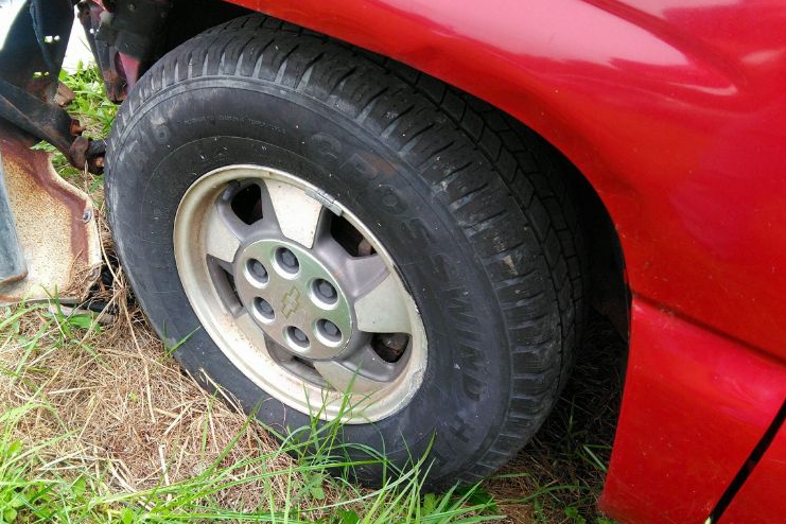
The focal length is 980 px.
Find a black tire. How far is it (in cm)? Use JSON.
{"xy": [402, 189], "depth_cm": 122.2}
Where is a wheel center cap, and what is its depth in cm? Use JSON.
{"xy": [294, 297], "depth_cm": 145.1}
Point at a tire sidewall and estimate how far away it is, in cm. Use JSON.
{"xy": [370, 195], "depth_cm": 125.4}
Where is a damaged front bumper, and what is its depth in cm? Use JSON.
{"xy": [16, 174], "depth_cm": 172.6}
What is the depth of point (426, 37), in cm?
107.4
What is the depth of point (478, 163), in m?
1.208
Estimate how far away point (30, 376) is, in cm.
167.4
